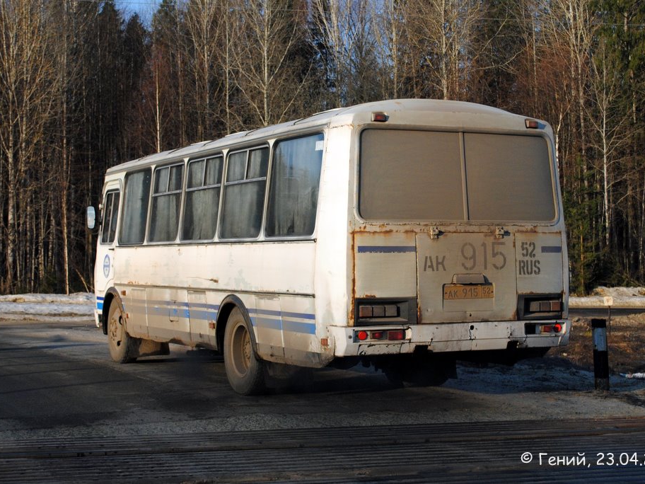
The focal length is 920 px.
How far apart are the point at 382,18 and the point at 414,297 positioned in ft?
126

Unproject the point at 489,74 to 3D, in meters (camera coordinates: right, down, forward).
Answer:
(8.94, -8.94, 49.23)

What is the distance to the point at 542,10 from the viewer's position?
147ft

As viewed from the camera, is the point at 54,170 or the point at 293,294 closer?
the point at 293,294

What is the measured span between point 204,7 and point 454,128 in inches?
1687

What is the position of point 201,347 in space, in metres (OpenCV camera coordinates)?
(-1.52, 1.33, 11.64)

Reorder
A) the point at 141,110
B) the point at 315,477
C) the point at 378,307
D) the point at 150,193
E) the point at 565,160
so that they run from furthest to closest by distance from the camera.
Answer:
1. the point at 141,110
2. the point at 565,160
3. the point at 150,193
4. the point at 378,307
5. the point at 315,477

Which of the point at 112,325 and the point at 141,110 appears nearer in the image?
the point at 112,325

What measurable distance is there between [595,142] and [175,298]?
32.5 meters

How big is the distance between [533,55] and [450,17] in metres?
6.80

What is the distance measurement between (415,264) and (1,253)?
36937 millimetres

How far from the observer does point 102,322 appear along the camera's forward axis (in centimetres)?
1486

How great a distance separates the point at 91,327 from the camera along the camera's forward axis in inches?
868

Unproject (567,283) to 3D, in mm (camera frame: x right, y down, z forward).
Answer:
(2553, 431, 9584)

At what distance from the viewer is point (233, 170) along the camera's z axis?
1106cm

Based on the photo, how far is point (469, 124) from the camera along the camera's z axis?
9.39m

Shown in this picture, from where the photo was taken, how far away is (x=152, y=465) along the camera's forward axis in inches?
278

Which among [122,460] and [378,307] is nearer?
[122,460]

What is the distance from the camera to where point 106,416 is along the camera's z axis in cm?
936

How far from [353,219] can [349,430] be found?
6.43 feet

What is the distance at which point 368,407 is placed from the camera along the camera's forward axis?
9824 mm

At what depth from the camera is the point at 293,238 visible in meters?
9.53

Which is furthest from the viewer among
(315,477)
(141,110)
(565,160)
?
(141,110)
